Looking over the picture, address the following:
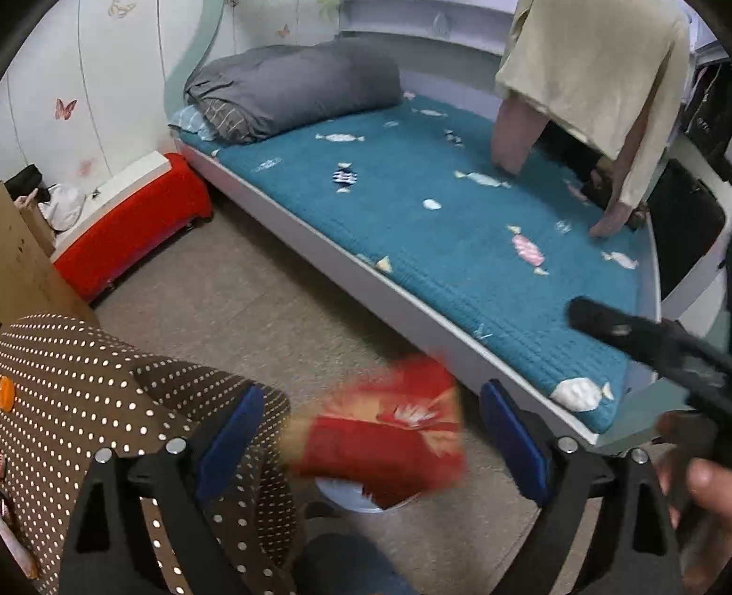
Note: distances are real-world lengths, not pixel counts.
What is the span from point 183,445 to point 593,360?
61.0 cm

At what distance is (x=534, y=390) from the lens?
1.407 ft

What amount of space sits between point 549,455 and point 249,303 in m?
1.05

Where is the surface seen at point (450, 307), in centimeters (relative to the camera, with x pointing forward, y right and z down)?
(50.3, 15.1, 1.8)

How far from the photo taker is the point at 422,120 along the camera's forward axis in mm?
1083

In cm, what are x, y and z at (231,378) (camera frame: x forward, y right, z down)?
(28.4, -14.8, 8.7)

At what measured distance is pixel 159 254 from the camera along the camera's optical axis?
1.13m

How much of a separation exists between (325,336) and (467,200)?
59.8 centimetres

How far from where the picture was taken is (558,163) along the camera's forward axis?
3.136ft

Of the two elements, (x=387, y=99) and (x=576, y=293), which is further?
(x=387, y=99)

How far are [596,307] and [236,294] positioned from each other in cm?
112.2

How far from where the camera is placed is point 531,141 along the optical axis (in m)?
0.63

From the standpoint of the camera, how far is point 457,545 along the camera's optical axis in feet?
1.84

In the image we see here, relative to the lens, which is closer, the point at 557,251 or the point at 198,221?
the point at 557,251

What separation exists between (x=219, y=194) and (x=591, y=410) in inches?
66.60

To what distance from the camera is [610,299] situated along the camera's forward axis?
517 millimetres

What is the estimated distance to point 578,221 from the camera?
70.5 centimetres

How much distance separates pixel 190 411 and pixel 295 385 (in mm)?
700

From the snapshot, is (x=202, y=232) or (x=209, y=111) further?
(x=202, y=232)

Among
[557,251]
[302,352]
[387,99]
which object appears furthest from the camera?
[387,99]

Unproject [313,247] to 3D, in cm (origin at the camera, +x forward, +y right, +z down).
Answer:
(69.3, -12.8, -12.3)

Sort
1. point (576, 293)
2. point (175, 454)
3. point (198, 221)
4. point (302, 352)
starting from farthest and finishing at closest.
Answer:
point (198, 221)
point (302, 352)
point (576, 293)
point (175, 454)

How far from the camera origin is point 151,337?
34.82 inches
